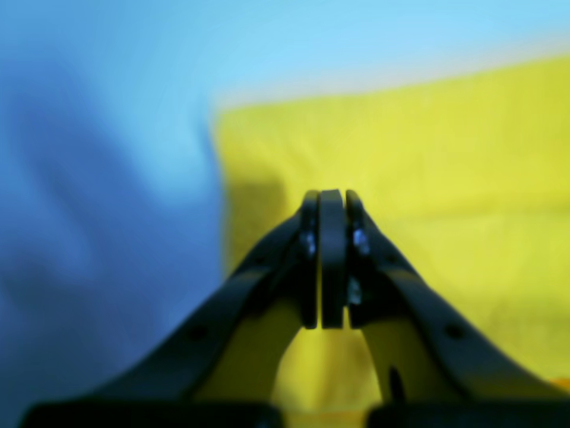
Which is nearer to us in this shot, the spot at (522,380) or the spot at (228,65)?
Answer:
the spot at (522,380)
Which is nearer to us in this shot, the spot at (262,120) or the spot at (504,197)?
Answer:
the spot at (504,197)
Which is nearer to us in this shot, the spot at (317,60) or the spot at (484,203)?
Answer:
the spot at (484,203)
How far does the spot at (497,30) lie from the point of view of this shot?
Answer:
roughly 145 millimeters
Give an estimate of the distance between the spot at (228,65) and the spot at (522,380).
Answer:
roughly 200 millimeters
What's the straight distance from the spot at (317,60) over to the spot at (484,203)?
Answer:
roughly 115 millimeters
What is the direct line distance between the spot at (262,120) and the spot at (497,30)?
Answer:
roughly 129 millimeters
